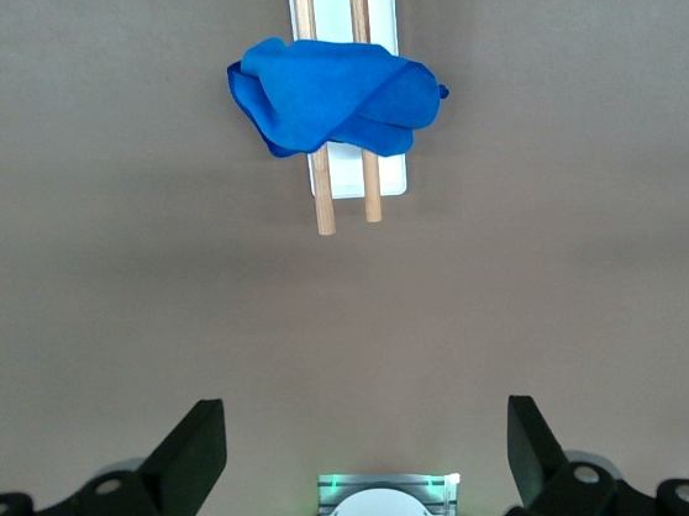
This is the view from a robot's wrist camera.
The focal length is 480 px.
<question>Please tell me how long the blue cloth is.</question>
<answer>0.200 m.</answer>
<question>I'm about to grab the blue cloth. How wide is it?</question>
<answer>0.076 m.</answer>
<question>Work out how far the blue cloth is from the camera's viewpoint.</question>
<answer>0.370 m.</answer>
